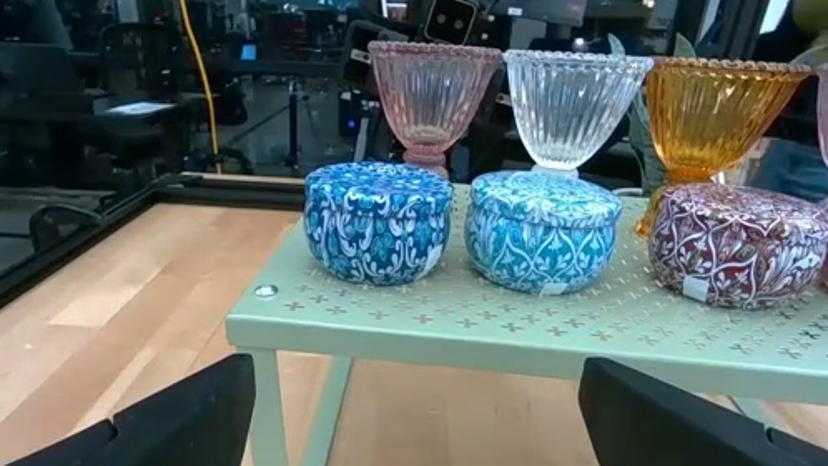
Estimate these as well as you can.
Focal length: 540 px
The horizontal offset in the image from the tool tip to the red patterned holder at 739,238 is 13 centimeters right.
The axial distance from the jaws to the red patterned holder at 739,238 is 10 centimeters.
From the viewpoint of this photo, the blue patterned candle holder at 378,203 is 20 centimeters away.
